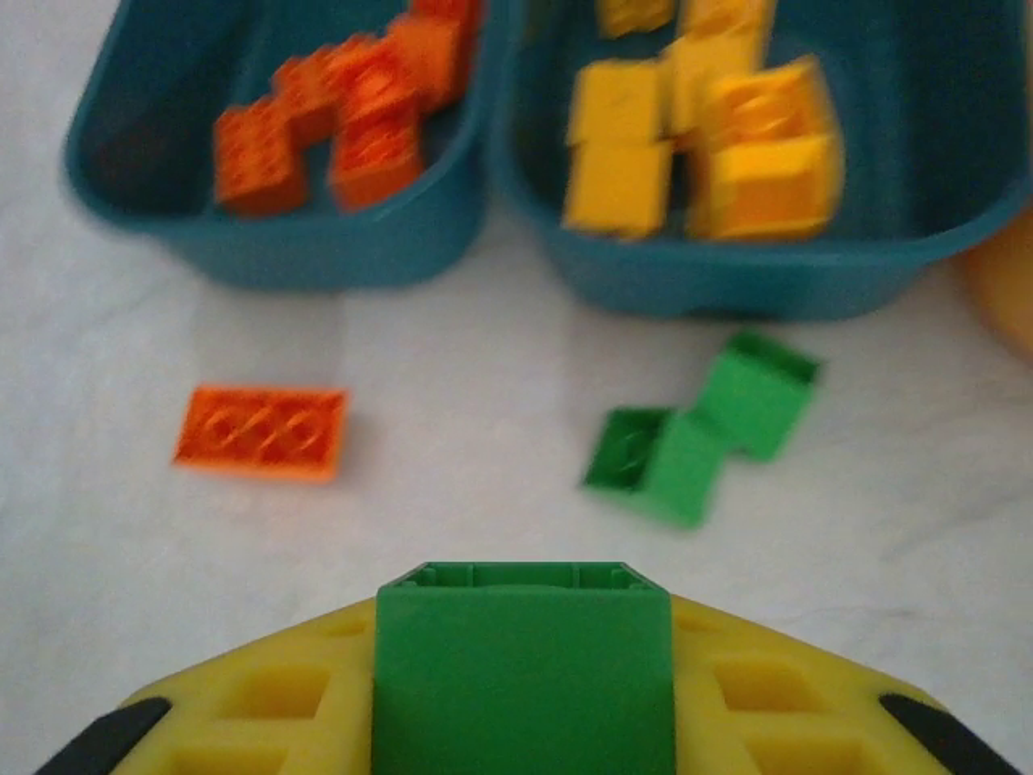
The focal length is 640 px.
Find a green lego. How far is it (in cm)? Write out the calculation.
Pixel: (518, 669)
Edge pixels: (375, 669), (672, 669)
Size in pixels = 672 - 375 = 297 px
Physical size ≈ 3.0 cm
Depth = focal length × physical size / size in pixels = 640 × 3.0 / 297 = 6.5 cm
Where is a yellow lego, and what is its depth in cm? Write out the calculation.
Pixel: (618, 186)
Edge pixels: (570, 179), (668, 192)
Size in pixels = √((668 - 570)² + (192 - 179)²) = 99 px
Physical size ≈ 3.6 cm
Depth = focal length × physical size / size in pixels = 640 × 3.6 / 99 = 23.3 cm
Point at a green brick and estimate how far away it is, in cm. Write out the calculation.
Pixel: (657, 459)
Edge pixels: (601, 435), (716, 478)
Size in pixels = √((716 - 601)² + (478 - 435)²) = 123 px
Physical size ≈ 4.1 cm
Depth = focal length × physical size / size in pixels = 640 × 4.1 / 123 = 21.3 cm
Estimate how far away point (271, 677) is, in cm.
6.7
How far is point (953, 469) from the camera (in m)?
0.21
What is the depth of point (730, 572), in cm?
20.9
